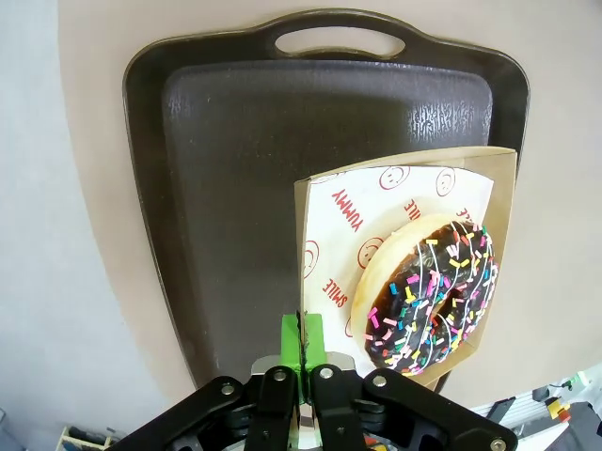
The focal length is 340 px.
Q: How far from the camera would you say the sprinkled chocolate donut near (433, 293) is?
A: It's roughly 0.149 m from the lens.
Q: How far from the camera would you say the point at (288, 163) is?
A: It's roughly 0.246 m from the lens.
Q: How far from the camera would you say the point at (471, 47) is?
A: It's roughly 0.186 m from the lens.
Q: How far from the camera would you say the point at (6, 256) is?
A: It's roughly 1.244 m from the lens.
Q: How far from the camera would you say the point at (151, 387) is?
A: It's roughly 1.728 m from the lens.
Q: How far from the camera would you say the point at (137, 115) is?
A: It's roughly 0.202 m from the lens.
